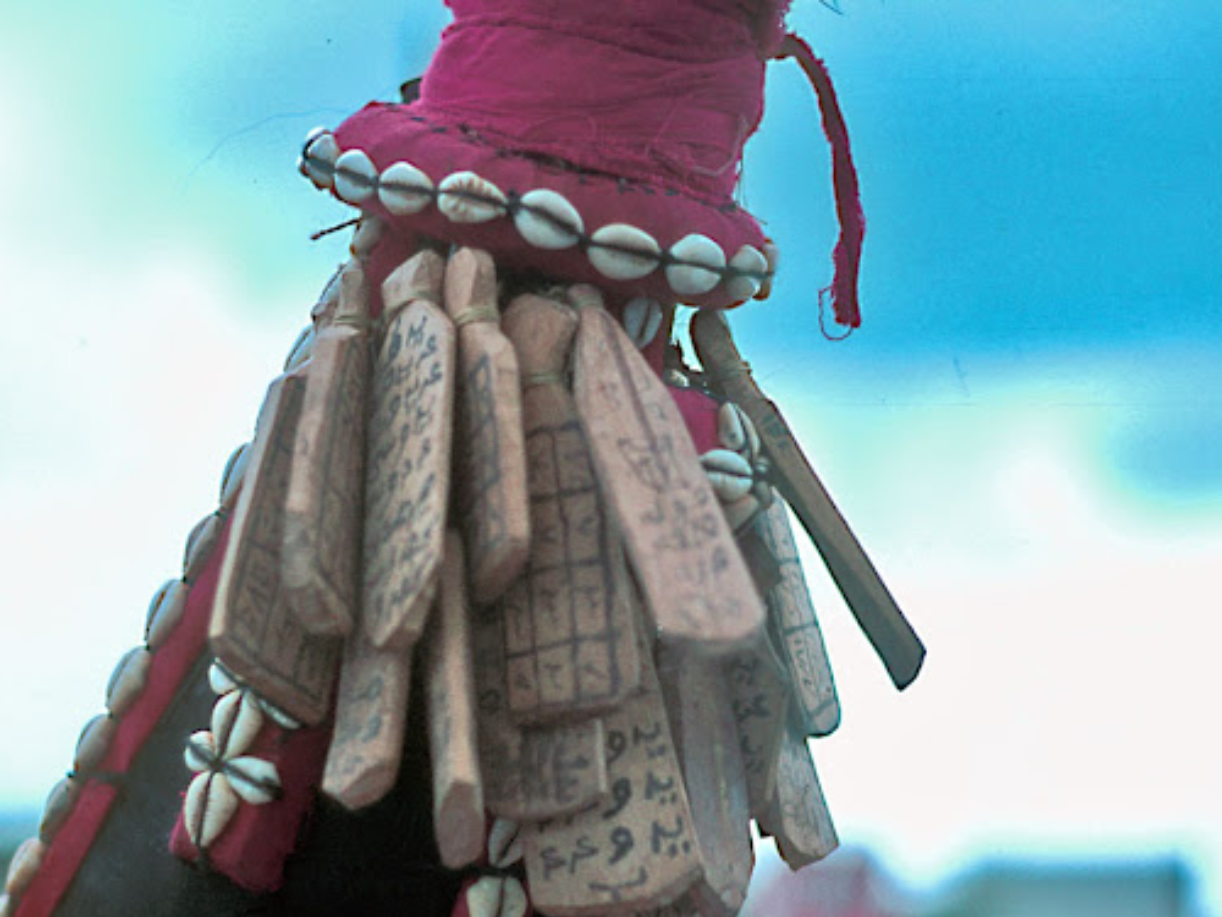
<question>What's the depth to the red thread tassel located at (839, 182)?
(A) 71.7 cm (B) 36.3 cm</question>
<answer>A</answer>
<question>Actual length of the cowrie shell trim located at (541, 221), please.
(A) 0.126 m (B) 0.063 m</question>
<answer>A</answer>
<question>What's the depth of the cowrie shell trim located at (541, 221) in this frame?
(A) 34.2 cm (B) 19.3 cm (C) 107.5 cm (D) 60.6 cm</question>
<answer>D</answer>
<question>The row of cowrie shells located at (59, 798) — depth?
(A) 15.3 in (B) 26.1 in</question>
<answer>B</answer>
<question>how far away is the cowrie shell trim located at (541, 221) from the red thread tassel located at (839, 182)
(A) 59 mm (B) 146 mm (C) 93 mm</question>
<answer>B</answer>
